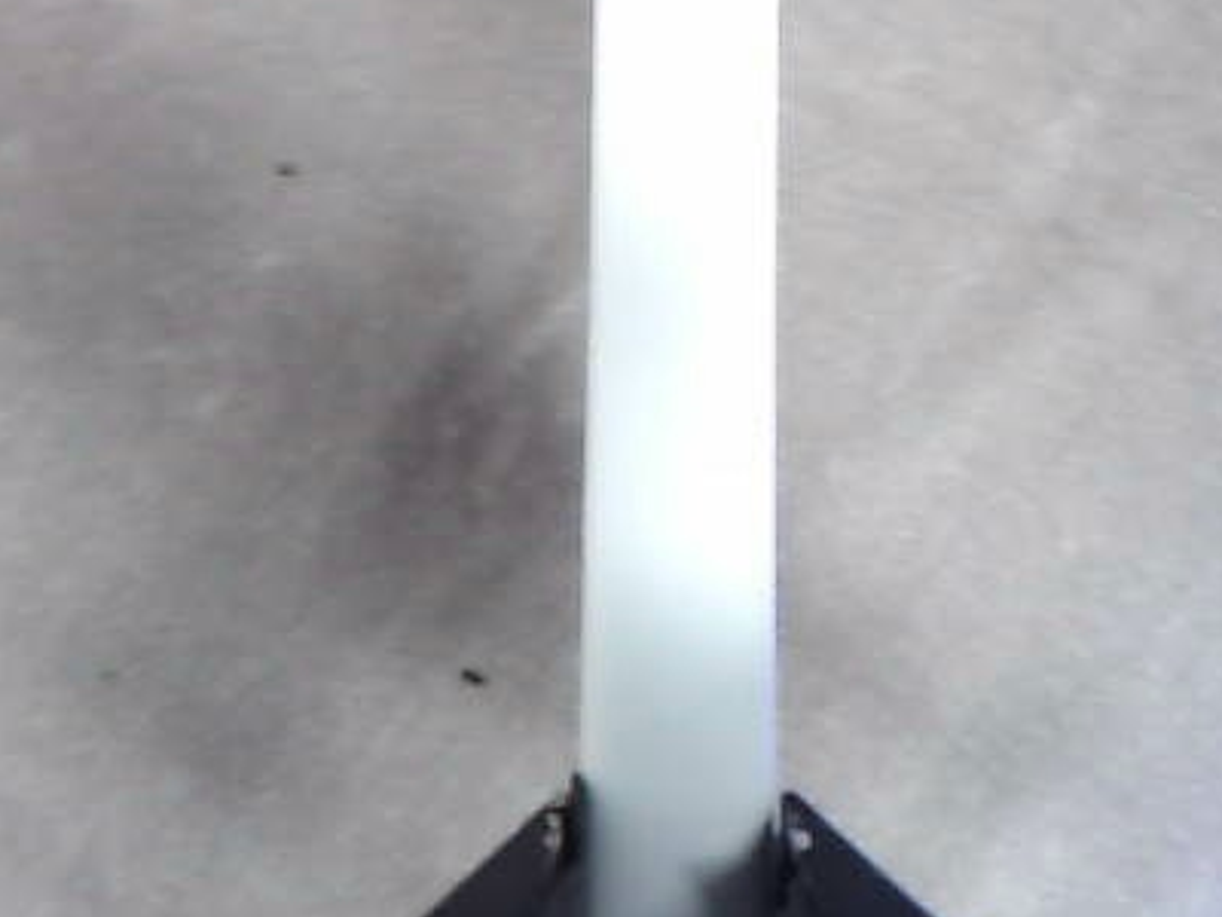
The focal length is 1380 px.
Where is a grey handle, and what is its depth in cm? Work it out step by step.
Location: (679, 438)
Edge pixels: (583, 544), (773, 546)
Size in pixels = √((773 - 583)² + (546 - 544)²) = 190 px
True size ≈ 1.6 cm
Distance = focal length · true size / size in pixels = 1380 · 1.6 / 190 = 11.6 cm
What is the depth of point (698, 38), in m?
0.118
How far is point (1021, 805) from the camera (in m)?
0.256
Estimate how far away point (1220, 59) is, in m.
0.273
